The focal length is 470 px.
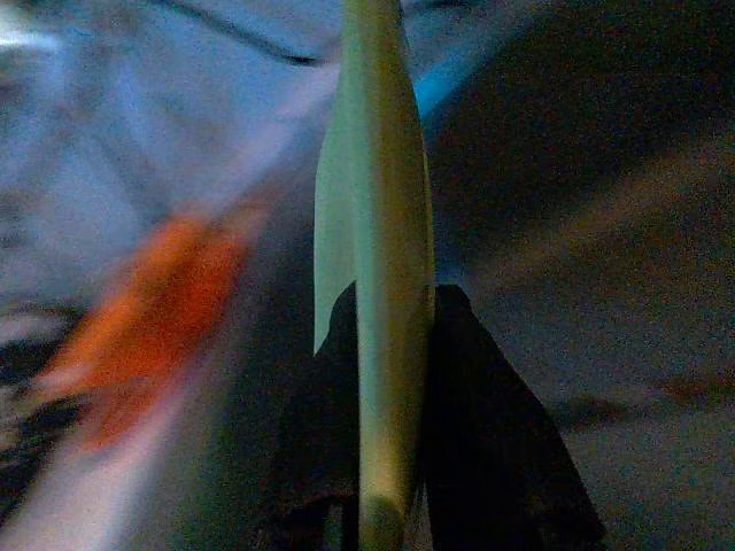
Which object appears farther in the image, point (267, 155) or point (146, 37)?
point (267, 155)

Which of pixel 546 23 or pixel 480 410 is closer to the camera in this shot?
pixel 480 410

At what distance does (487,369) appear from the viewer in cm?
6.7

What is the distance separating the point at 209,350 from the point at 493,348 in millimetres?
316

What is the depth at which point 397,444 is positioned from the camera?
0.061 meters

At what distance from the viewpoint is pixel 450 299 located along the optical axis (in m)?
0.084

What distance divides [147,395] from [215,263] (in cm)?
11.7

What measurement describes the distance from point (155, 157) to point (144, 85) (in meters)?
0.075

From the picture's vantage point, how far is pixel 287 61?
392 millimetres

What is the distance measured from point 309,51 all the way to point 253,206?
16.2 centimetres

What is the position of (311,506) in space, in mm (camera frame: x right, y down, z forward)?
(-6, 29, 55)

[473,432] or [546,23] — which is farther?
[546,23]

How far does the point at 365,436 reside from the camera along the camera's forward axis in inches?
2.35

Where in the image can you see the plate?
(373, 264)

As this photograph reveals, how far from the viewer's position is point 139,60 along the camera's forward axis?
39.8 cm

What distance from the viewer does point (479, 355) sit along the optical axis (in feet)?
0.227

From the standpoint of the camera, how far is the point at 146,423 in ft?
1.153

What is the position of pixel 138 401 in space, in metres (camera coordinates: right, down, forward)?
(-0.177, 0.103, 0.358)
